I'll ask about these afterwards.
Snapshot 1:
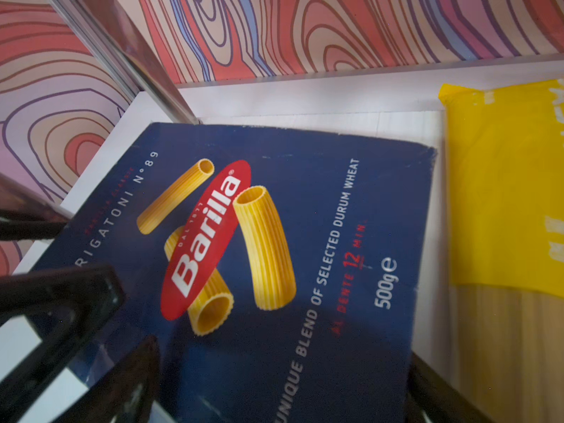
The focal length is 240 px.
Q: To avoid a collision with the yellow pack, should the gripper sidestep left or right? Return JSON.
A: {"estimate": "left"}
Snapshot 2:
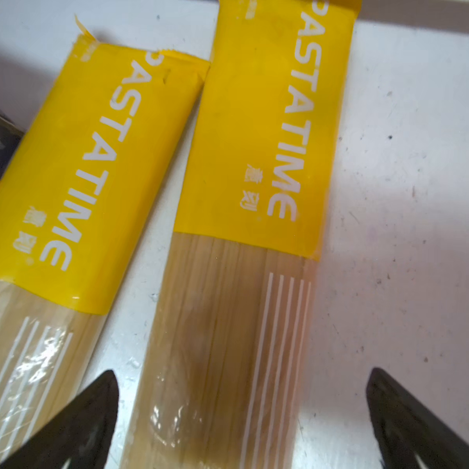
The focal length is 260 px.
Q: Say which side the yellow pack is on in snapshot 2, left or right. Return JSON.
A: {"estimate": "left"}
